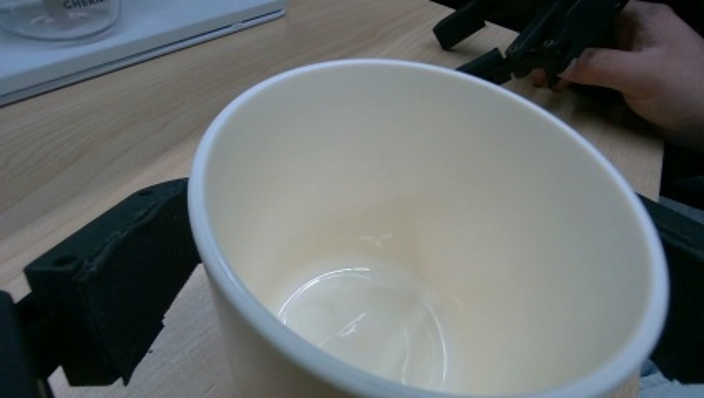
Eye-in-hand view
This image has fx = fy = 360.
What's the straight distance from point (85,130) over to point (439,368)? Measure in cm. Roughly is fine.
21 cm
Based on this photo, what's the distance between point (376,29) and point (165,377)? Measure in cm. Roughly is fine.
33 cm
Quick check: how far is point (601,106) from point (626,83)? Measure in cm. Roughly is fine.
6 cm
